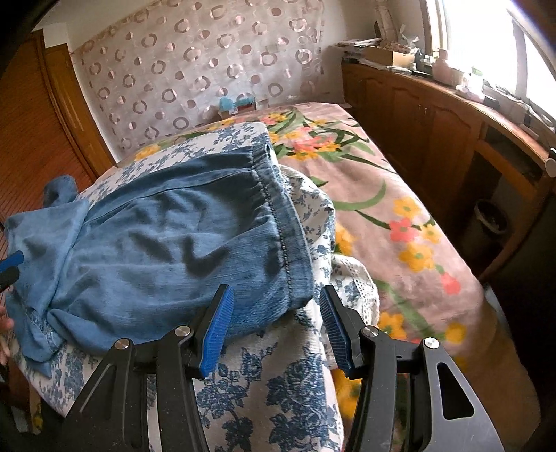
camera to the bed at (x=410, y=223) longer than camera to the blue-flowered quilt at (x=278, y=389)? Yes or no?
Yes
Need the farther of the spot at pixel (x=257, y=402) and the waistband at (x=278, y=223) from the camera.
I think the waistband at (x=278, y=223).
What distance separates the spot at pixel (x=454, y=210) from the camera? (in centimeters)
It's 71.5 cm away.
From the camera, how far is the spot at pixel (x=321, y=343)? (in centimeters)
About 11.5 cm from the camera.
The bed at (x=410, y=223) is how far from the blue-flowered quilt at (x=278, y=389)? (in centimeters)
About 44.4 cm apart.
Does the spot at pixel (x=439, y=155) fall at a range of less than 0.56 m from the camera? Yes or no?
No
